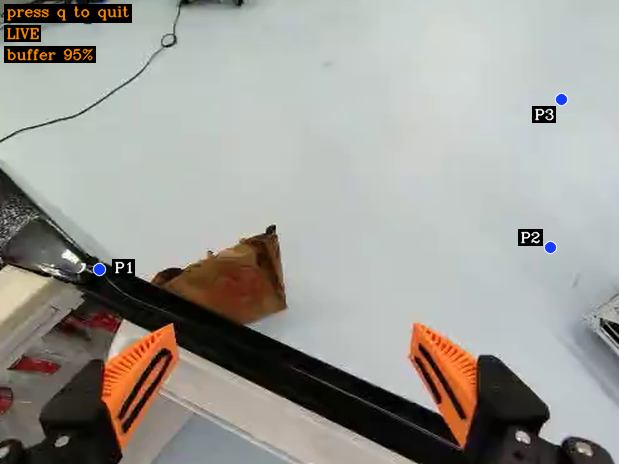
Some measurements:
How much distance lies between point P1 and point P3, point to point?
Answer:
Approximately 7.8 ft.
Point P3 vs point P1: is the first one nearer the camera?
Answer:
No.
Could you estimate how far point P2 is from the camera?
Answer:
Approximately 4.3 ft.
